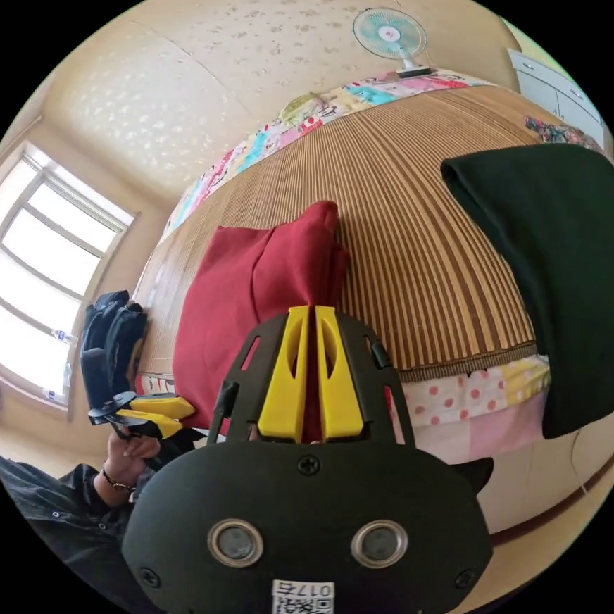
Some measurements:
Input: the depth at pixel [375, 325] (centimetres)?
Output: 23.3
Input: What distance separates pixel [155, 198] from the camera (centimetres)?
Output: 180.3
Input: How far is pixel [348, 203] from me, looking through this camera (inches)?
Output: 13.9
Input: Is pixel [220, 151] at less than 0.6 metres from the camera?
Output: nope
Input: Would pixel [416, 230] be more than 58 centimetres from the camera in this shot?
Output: nope
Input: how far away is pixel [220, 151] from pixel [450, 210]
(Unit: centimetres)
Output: 208.1
